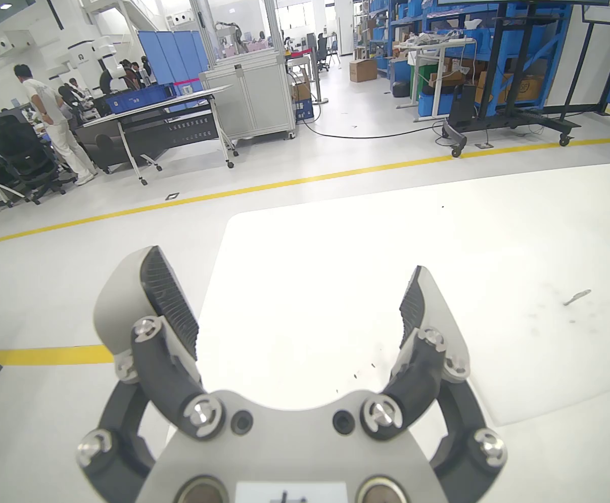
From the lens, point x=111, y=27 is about 10.8 ft away.
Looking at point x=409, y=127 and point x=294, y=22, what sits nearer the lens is point x=409, y=127.
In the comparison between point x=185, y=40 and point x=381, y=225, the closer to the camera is point x=381, y=225.
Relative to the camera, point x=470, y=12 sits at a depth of 8.0 ft.
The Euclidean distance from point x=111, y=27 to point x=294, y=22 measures 10.1 ft.
